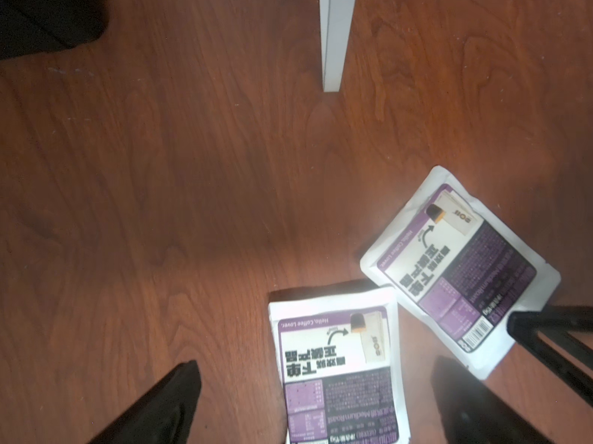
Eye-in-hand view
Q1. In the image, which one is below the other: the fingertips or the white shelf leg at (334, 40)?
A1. In the image, the fingertips are below the white shelf leg at (334, 40).

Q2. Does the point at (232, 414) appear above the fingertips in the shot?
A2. No.

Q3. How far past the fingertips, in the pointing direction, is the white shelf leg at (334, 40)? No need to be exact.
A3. It's 4 inches.

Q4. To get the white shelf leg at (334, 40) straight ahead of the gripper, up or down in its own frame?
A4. Move the gripper up.

